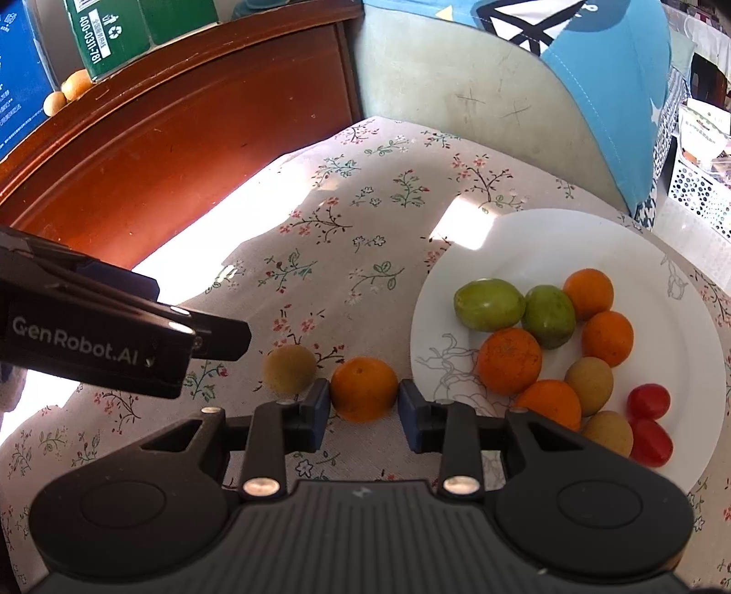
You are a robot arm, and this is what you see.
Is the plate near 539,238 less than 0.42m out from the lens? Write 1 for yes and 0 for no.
1
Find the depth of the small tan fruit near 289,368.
16.7cm
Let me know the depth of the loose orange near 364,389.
13.2cm
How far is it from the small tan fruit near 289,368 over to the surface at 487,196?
19.5cm
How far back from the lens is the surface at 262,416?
8.5cm
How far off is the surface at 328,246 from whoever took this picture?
24.5cm
